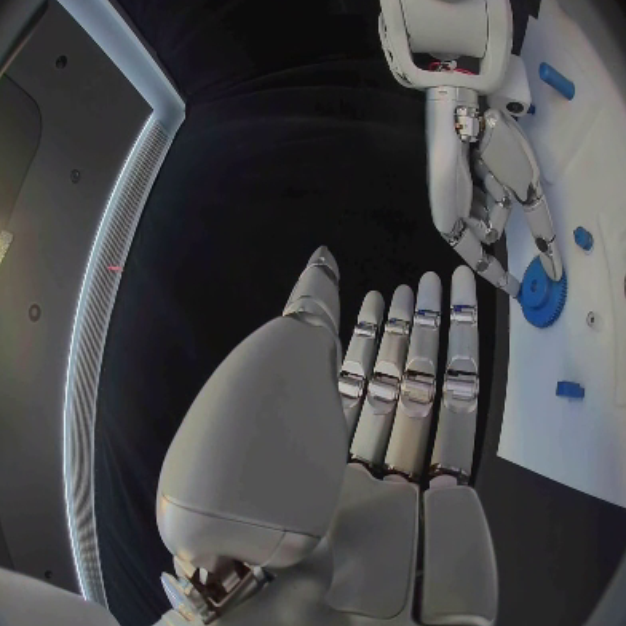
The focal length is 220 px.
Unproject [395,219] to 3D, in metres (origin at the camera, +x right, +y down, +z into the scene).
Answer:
(0.249, -0.229, 0.619)

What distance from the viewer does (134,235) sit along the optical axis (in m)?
0.982

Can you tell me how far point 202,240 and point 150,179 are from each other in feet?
2.534

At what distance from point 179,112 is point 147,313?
116.8cm

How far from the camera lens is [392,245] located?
0.602m

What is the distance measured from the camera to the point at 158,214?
940mm

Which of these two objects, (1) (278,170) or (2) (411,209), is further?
(1) (278,170)

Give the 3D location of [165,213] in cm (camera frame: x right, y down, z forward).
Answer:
(-74.6, -42.3, 92.3)

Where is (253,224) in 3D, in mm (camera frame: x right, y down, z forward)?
(-211, -255, 740)

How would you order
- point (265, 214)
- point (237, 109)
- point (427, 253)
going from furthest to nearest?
point (237, 109) > point (265, 214) > point (427, 253)

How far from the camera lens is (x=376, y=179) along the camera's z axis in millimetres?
667

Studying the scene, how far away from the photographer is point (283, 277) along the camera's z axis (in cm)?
66.1

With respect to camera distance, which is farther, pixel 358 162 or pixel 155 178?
pixel 155 178

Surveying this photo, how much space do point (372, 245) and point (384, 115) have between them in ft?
1.676

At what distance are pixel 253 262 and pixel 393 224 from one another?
1.492 feet

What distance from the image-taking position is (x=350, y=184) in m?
0.684

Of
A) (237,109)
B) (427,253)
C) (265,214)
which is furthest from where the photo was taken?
(237,109)

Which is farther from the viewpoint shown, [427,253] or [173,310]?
[173,310]

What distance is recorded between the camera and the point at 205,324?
2.291 ft

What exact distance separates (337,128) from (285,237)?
1.456 ft

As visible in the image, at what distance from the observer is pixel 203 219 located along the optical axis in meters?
0.820

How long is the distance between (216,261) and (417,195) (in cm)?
71.2

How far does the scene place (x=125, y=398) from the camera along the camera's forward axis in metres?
0.739
